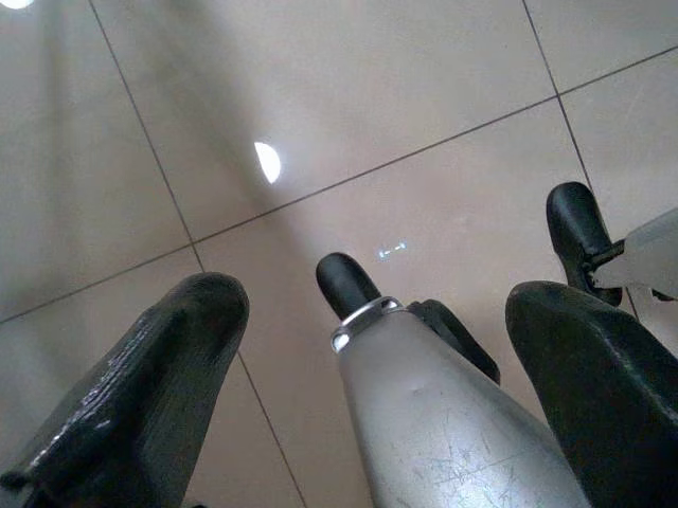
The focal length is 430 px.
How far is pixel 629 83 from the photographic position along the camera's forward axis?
0.599 meters

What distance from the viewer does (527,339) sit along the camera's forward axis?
3.79 inches

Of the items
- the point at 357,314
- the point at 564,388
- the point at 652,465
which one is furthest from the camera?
the point at 357,314

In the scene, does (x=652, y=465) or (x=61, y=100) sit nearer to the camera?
(x=652, y=465)

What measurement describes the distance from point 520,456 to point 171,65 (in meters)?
0.655

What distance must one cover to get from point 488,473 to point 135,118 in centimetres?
65.2

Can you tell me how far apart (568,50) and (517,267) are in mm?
312

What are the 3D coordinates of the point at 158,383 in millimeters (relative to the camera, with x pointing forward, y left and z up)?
(64, 27, -19)

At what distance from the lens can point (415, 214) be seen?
61.5cm

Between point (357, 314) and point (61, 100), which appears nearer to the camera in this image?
point (357, 314)

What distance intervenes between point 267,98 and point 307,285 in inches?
10.62

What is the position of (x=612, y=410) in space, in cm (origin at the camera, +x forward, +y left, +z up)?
(6.8, -4.3, -2.5)

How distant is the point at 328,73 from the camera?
60.3 centimetres

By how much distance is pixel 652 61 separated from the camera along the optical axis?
23.46 inches

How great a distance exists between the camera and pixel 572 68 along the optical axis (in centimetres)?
59.9

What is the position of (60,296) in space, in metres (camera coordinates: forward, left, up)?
(0.629, 0.412, -0.063)

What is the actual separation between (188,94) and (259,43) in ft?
0.404

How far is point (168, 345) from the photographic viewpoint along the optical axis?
0.226 ft

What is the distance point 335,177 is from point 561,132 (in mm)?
325

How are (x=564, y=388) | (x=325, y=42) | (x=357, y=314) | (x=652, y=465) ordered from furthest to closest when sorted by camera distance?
(x=325, y=42) > (x=357, y=314) > (x=564, y=388) > (x=652, y=465)

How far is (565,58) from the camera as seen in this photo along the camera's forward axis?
59.8 cm

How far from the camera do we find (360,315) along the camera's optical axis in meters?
0.363
